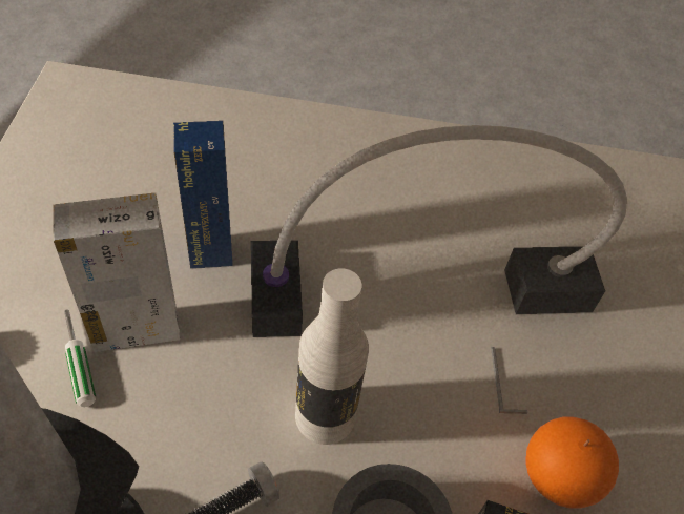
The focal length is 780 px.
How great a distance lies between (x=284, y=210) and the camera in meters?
0.933

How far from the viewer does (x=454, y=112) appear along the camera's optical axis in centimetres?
234.2

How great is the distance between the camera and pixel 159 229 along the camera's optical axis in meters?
0.668

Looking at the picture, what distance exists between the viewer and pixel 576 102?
7.909ft

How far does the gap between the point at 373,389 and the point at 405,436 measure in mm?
59

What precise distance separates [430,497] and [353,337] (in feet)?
0.557

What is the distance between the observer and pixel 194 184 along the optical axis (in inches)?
30.02

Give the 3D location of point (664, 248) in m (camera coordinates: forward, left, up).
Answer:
(0.941, -0.387, 0.010)

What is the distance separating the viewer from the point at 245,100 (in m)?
1.044

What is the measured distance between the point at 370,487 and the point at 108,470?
24.4cm

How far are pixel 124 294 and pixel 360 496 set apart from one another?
28.9 centimetres

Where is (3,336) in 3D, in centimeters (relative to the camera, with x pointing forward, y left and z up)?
(80.2, 35.3, -8.3)

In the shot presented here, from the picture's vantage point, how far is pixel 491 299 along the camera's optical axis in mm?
878

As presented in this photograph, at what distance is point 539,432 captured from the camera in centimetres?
72.3

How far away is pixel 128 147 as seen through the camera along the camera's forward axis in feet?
3.205

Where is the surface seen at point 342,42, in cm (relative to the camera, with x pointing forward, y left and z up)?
(250.5, 0.1, 68.7)
